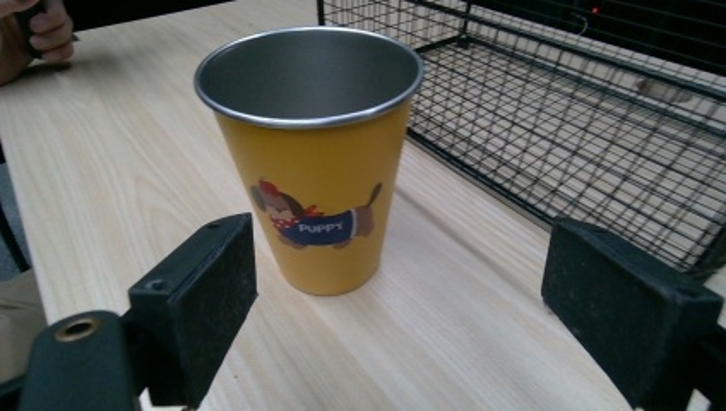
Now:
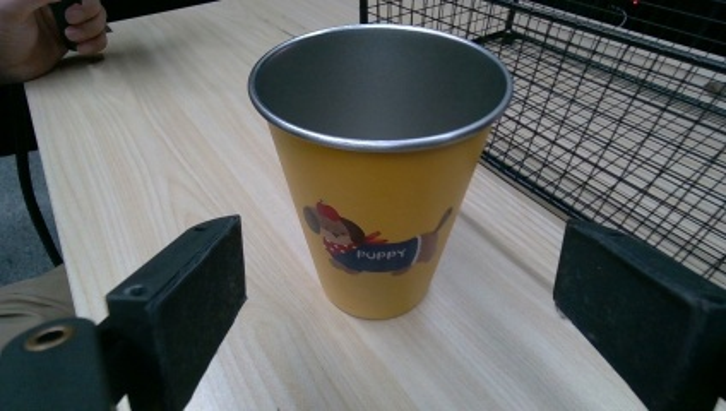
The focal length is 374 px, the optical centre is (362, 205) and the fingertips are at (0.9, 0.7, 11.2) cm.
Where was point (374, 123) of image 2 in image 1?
[307, 105]
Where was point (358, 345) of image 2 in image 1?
[312, 318]
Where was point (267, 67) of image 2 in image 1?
[213, 64]
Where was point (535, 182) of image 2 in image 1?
[477, 170]
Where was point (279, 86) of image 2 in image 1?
[223, 79]
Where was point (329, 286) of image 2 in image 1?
[283, 266]
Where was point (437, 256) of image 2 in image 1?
[378, 232]
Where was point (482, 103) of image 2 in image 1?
[400, 85]
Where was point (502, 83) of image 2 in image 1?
[415, 68]
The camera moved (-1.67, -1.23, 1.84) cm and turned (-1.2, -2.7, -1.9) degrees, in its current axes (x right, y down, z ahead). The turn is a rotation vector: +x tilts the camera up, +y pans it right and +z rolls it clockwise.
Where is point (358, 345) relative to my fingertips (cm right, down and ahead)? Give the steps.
In image 1: (312, 318)
Lens distortion: small
Without the rotation = (312, 318) rotated by (1.2, 2.7, 1.9) degrees = (327, 308)
Shift in y = 308 − 345 = -37 px
Pixels from centre = 308 − 205 = 103 px
Depth = (focal length × move down − pixels from centre × move ahead) / shift = (374 × (-1.23) − 103 × 1.84) / (-37) = (-460.02 − 189.52) / (-37) = -649.54 / (-37) = 17.6 cm
Right of the camera = (x − centre x) × depth / focal length = (358 − 362) × 17.6 / 374 = -0.2 cm
Down from the camera = (y − centre y) × depth / focal length = (345 − 205) × 17.6 / 374 = 6.6 cm
From the fingertips = (right, down, depth) − fingertips = (-0.2, 6.6, 17.6) − (0.9, 0.7, 11.2) = (-1.1, 5.9, 6.4) cm
If I closed now, would that point be between the fingertips? no
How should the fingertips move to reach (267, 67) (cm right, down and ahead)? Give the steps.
In image 1: (213, 64)
Lens distortion: small
Without the rotation = (213, 64) rotated by (1.2, 2.7, 1.9) degrees = (237, 53)
Shift in x = 237 − 267 = -30 px
Pixels from centre = 237 − 362 = -125 px
Depth = (focal length × move right − pixels from centre × move ahead) / shift = (374 × (-1.67) − (-125) × 1.84) / (-30) = (-624.58 − (-230)) / (-30) = -394.58 / (-30) = 13.2 cm
Right of the camera = (x − centre x) × depth / focal length = (267 − 362) × 13.2 / 374 = -3.4 cm
Down from the camera = (y − centre y) × depth / focal length = (67 − 205) × 13.2 / 374 = -4.9 cm
From the fingertips = (right, down, depth) − fingertips = (-3.4, -4.9, 13.2) − (0.9, 0.7, 11.2) = (-4.3, -5.6, 2.0) cm
If I closed now, would that point be between the fingertips? no
